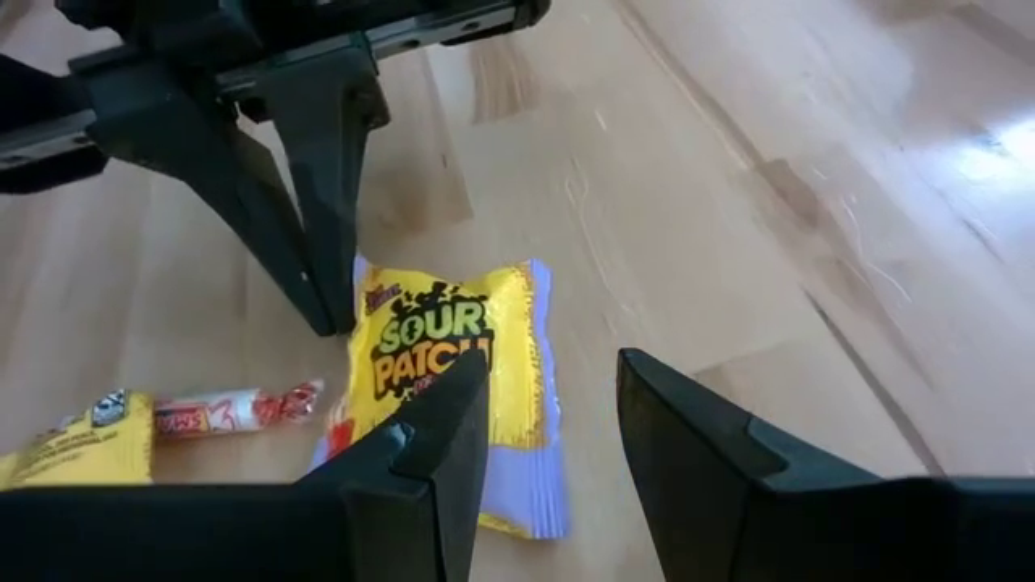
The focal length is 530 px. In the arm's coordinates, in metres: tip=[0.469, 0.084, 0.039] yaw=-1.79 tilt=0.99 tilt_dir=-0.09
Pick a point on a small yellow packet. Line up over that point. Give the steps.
Small yellow packet: pixel (94, 451)
Where the gripper would land: (582, 444)
Gap right in the image ≈ -0.131 m
Gap up in the image ≈ -0.001 m
Image right, in the arm's axes = (cos(yaw), sin(yaw)) = (cos(-1.79), sin(-1.79)) = (-0.217, -0.976)
Image up, in the arm's axes = (-sin(yaw), cos(yaw)) = (0.976, -0.217)
Move = gap right × image right + gap up × image up = -0.131 × (-0.217, -0.976) + (-0.001) × (0.976, -0.217) = (0.027, 0.128) m
Target = tip + move = (0.469, 0.084) + (0.027, 0.128) = (0.496, 0.212) m
Length of the move = √(0.027² + 0.128²) = 0.131 m
Lined up already (within 0.02 m)? 0.131 ≥ 0.02, so no
